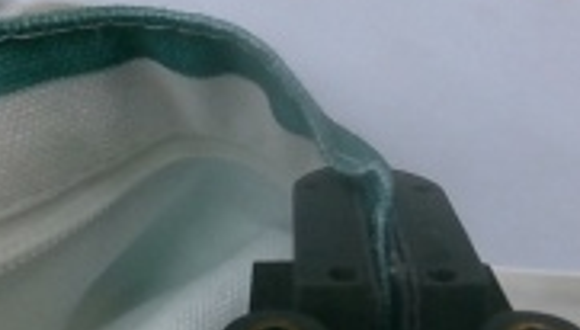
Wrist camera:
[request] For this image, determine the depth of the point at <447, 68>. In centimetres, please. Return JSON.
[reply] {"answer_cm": 26.6}
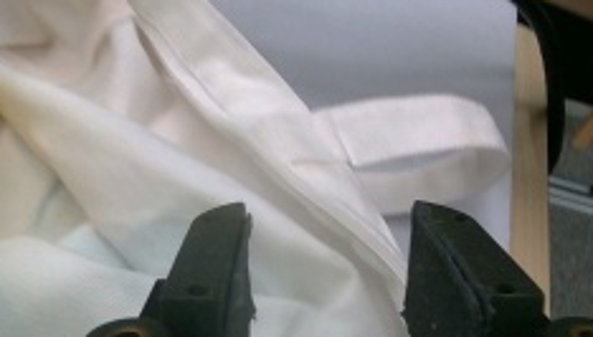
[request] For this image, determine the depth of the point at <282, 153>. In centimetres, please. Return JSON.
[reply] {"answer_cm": 20.3}
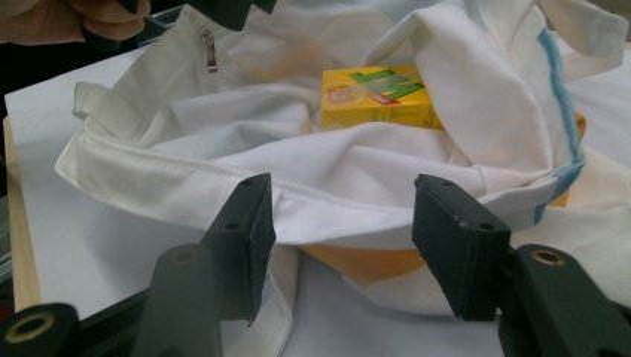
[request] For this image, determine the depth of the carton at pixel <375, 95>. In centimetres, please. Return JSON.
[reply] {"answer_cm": 22.3}
